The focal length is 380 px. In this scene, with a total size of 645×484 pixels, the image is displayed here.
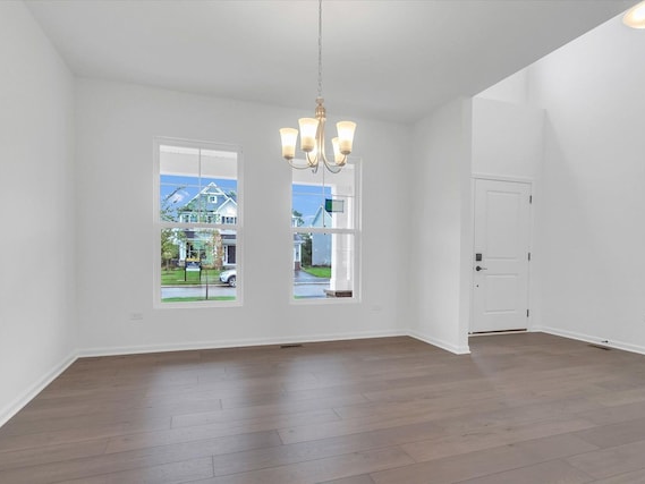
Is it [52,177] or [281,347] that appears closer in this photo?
[52,177]

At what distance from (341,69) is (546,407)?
324cm

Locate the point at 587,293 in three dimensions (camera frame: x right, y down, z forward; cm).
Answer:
(335, 64, 464)

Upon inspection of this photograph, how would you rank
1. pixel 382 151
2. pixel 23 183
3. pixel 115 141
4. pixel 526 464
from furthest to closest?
1. pixel 382 151
2. pixel 115 141
3. pixel 23 183
4. pixel 526 464

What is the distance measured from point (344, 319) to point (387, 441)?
257cm

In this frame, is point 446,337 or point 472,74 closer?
point 472,74

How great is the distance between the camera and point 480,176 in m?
5.01

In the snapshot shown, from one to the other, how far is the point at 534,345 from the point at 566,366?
34.5 inches

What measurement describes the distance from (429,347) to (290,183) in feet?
8.23

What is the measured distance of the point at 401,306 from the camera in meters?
4.97

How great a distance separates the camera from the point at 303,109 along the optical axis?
4.49 meters

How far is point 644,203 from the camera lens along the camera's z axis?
4056 millimetres

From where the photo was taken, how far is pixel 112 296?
3.91 m

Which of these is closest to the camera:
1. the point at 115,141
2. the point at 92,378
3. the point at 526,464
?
the point at 526,464

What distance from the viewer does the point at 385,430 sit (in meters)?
2.29

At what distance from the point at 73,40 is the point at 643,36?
5.74 metres

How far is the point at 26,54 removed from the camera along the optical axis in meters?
2.76

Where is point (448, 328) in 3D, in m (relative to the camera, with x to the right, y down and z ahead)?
(1.43, 0.98, 4.22)

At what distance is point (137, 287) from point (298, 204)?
1986 mm

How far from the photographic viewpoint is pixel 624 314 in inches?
167

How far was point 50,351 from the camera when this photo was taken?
3205 mm

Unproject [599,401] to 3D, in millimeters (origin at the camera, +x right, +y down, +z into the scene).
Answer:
(2049, 1183, 2723)

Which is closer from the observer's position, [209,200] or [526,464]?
[526,464]
